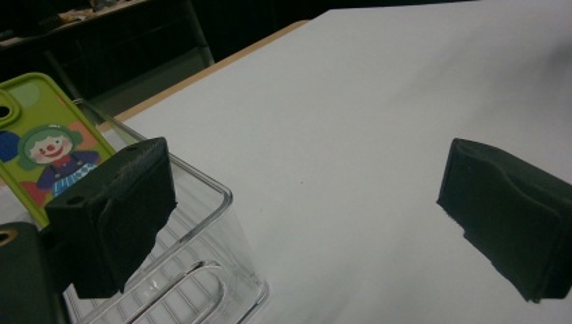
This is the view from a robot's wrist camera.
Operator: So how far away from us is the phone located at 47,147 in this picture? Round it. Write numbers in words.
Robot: ten inches
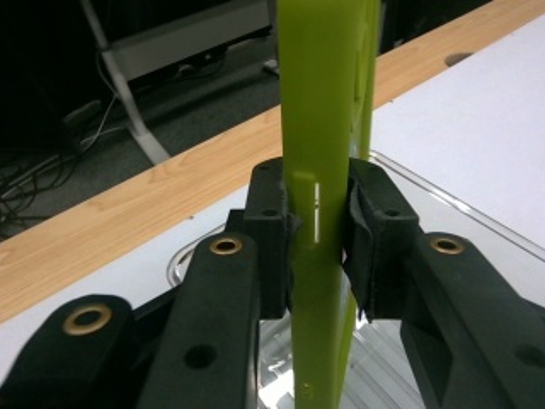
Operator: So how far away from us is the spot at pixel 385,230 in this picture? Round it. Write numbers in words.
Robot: three inches
